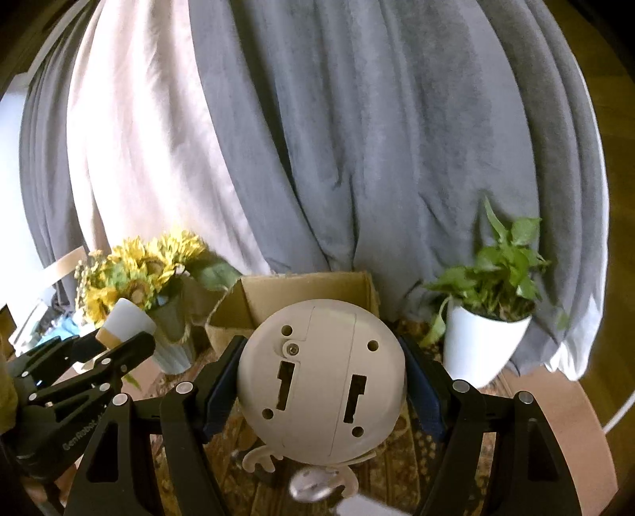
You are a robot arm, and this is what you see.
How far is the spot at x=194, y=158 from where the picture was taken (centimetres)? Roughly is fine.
37 cm.
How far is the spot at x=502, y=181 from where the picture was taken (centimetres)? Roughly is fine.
25 cm.
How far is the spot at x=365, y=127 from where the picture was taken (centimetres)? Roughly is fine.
28 cm.
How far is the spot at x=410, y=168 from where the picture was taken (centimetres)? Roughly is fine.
31 cm.
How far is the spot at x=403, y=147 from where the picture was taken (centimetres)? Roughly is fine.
28 cm.
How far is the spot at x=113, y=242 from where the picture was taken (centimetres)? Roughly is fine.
41 cm.
